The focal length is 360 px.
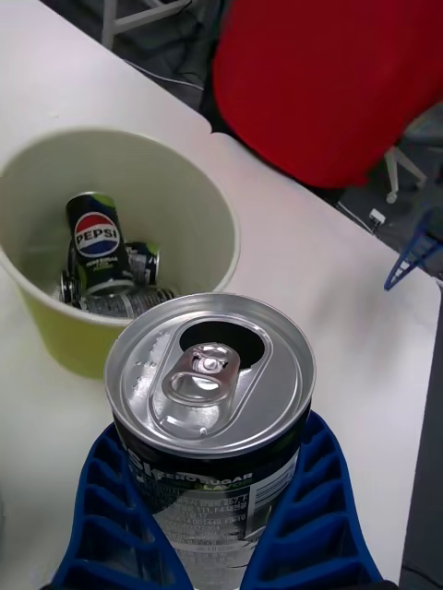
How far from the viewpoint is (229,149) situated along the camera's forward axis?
2.456 feet

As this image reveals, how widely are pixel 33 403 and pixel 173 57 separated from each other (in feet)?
8.258

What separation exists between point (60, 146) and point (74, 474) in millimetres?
338

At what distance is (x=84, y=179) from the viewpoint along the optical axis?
36.9 centimetres

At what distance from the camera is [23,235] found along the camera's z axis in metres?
0.345

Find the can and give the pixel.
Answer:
(211,388)

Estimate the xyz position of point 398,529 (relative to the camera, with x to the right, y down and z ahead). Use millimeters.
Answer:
(245, 320, 493)

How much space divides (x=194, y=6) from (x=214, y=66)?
7.987 feet

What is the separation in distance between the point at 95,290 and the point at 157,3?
2774mm

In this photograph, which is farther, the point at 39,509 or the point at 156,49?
the point at 156,49

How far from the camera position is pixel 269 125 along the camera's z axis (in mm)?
715

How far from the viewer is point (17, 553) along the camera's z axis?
1.138 ft

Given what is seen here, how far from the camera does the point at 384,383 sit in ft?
1.972

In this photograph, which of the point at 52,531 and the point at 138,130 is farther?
the point at 138,130

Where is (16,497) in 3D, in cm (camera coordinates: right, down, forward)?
(-20.8, 20.5, 36.7)

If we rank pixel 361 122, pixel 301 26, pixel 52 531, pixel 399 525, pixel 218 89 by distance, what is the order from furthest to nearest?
pixel 218 89
pixel 361 122
pixel 301 26
pixel 399 525
pixel 52 531

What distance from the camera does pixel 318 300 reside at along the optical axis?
0.636m

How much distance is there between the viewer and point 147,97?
0.742 metres
